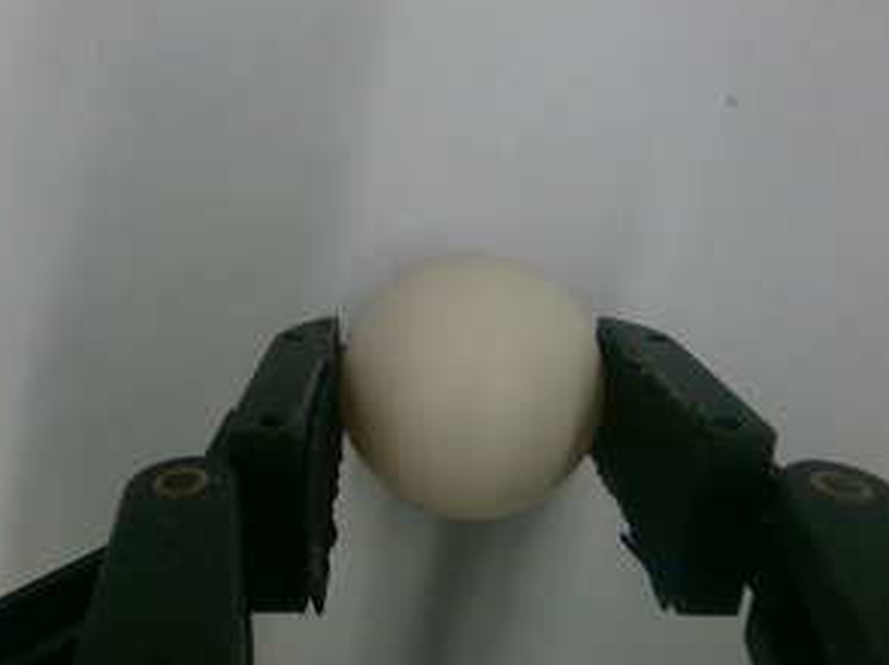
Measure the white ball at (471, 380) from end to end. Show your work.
True size ≈ 3.5 cm
Endpoints: (471, 255), (471, 518)
Size in pixels = 518 − 255 = 263 px
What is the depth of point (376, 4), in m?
0.123
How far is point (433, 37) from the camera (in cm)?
12.3
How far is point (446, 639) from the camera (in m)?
0.133
